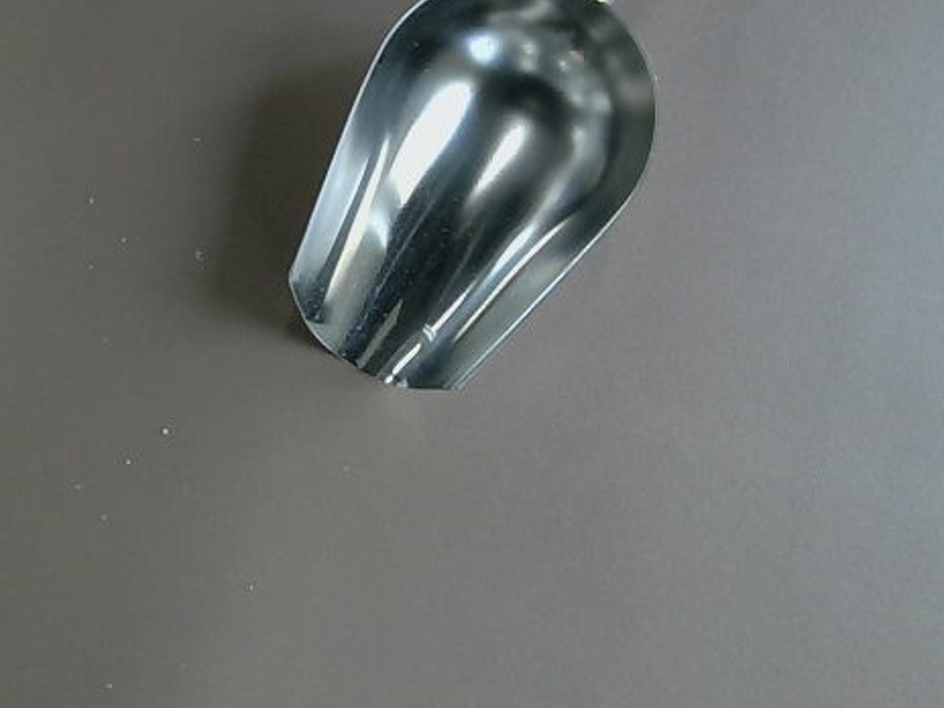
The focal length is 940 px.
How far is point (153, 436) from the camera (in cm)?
33.3
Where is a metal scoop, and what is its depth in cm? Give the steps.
Pixel: (495, 145)
Edges: (422, 1), (652, 116)
Size in the image = sqrt((652 - 422)^2 + (116 - 1)^2) = 257 px
Real size: about 8.6 cm
Distance from the camera = focal length * real size / size in the image = 940 * 8.6 / 257 = 31.5 cm
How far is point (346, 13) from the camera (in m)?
0.358
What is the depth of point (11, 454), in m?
0.330
